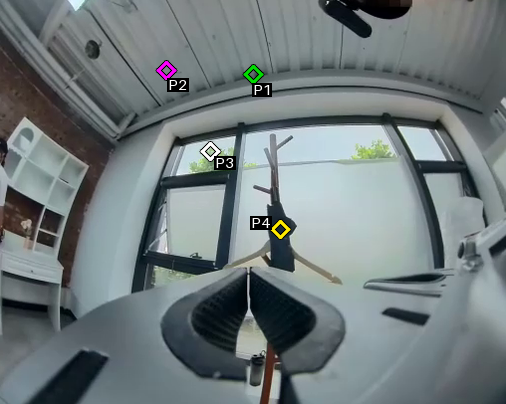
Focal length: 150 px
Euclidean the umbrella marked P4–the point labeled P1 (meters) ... 1.61
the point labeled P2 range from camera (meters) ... 1.12
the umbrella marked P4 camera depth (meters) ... 0.47
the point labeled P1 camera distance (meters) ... 1.25
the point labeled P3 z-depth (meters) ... 1.69
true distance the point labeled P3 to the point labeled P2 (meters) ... 1.06
